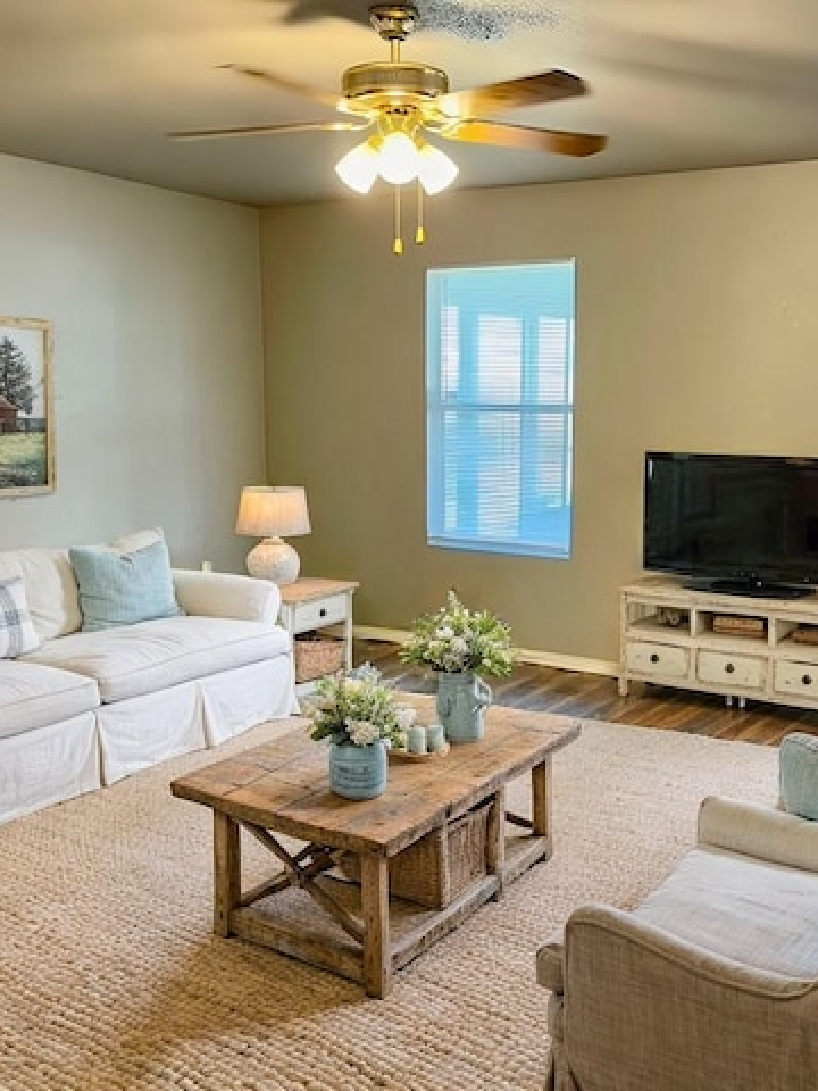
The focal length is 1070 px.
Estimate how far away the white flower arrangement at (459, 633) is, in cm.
331.4
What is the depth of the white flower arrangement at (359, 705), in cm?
288.1
